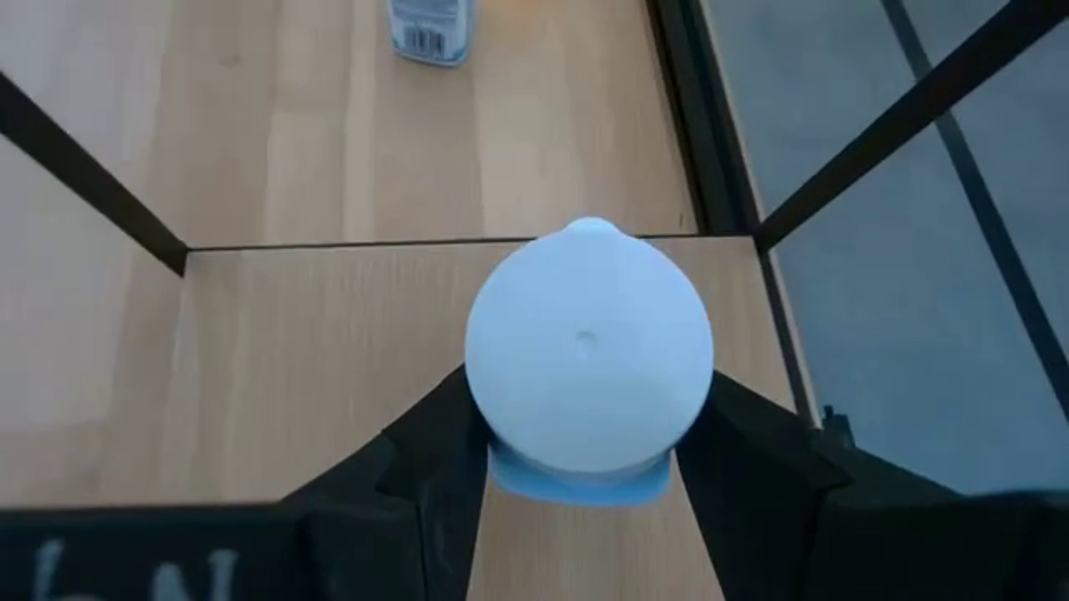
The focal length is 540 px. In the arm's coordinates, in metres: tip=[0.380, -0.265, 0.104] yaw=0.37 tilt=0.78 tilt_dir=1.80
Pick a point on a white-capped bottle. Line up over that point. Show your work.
White-capped bottle: pixel (588, 361)
Spot straight below the gripper: (585, 389)
Gap right in the image ≈ -0.006 m
Gap up in the image ≈ -0.002 m
Image right, in the arm's axes = (cos(yaw), sin(yaw)) = (cos(0.37), sin(0.37)) = (0.932, 0.362)
Image up, in the arm's axes = (-sin(yaw), cos(yaw)) = (-0.362, 0.932)
Move = gap right × image right + gap up × image up = -0.006 × (0.932, 0.362) + (-0.002) × (-0.362, 0.932) = (-0.005, -0.004) m
New position = tip + move = (0.380, -0.265) + (-0.005, -0.004) = (0.375, -0.269) m
Length of the move = √((-0.005)² + (-0.004)²) = 0.006 m
Lined up before the move (within 0.02 m)? 0.006 < 0.02, so yes
